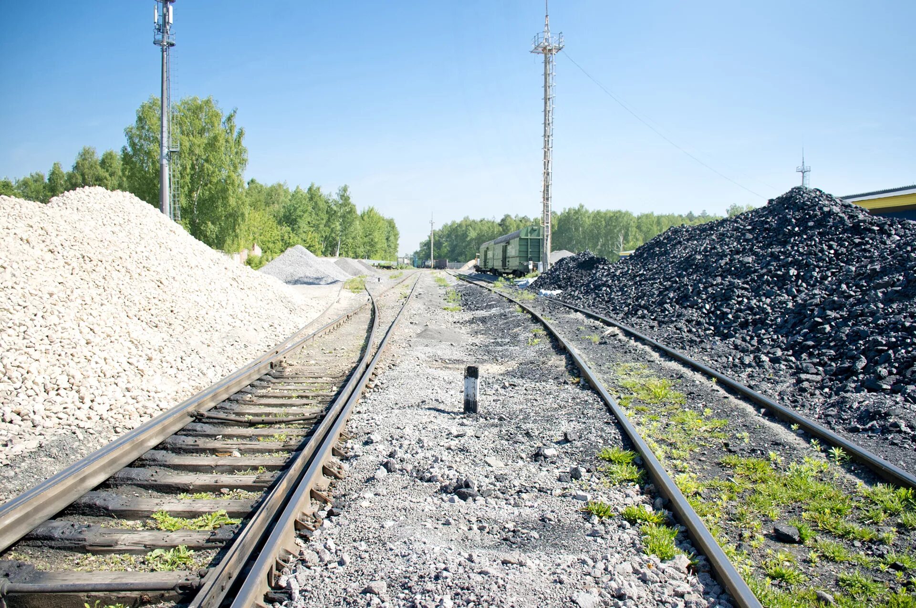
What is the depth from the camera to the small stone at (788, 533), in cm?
375.4
